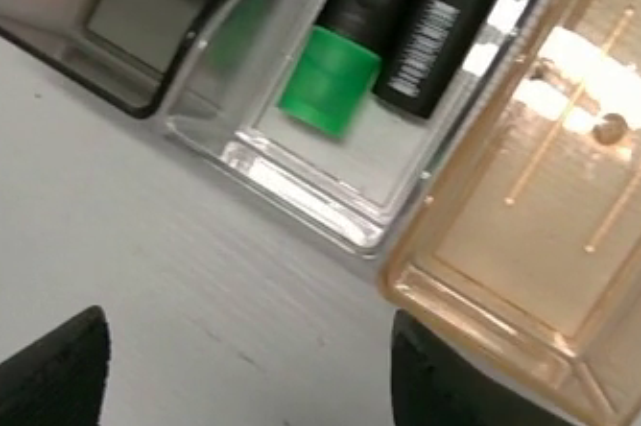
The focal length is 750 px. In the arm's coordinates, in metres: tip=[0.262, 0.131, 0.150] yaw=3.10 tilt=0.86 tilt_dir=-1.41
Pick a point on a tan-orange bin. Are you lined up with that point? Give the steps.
Tan-orange bin: at (624, 135)
Spot straight below the gripper: (349, 268)
Error right in the picture ≈ 0.095 m
Error up in the picture ≈ 0.048 m
Picture right, in the arm's axes = (cos(yaw), sin(yaw)) = (cos(3.10), sin(3.10)) = (-0.999, 0.042)
Picture up, in the arm's axes = (-sin(yaw), cos(yaw)) = (-0.042, -0.999)
Move = error right × picture right + error up × picture up = 0.095 × (-0.999, 0.042) + 0.048 × (-0.042, -0.999) = (-0.097, -0.044) m
New position = tip + move = (0.262, 0.131) + (-0.097, -0.044) = (0.165, 0.087) m
Length of the move = √((-0.097)² + (-0.044)²) = 0.107 m
Lined up (within 0.02 m)? 0.107 ≥ 0.02, so no
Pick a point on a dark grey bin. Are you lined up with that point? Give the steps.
Dark grey bin: at (125, 0)
Spot straight below the gripper: (349, 268)
Error right in the picture ≈ -0.089 m
Error up in the picture ≈ 0.103 m
Picture right, in the arm's axes = (cos(yaw), sin(yaw)) = (cos(3.10), sin(3.10)) = (-0.999, 0.042)
Picture up, in the arm's axes = (-sin(yaw), cos(yaw)) = (-0.042, -0.999)
Move = error right × picture right + error up × picture up = -0.089 × (-0.999, 0.042) + 0.103 × (-0.042, -0.999) = (0.085, -0.107) m
New position = tip + move = (0.262, 0.131) + (0.085, -0.107) = (0.347, 0.024) m
Length of the move = √(0.085² + (-0.107)²) = 0.137 m
Lined up (within 0.02 m)? 0.137 ≥ 0.02, so no
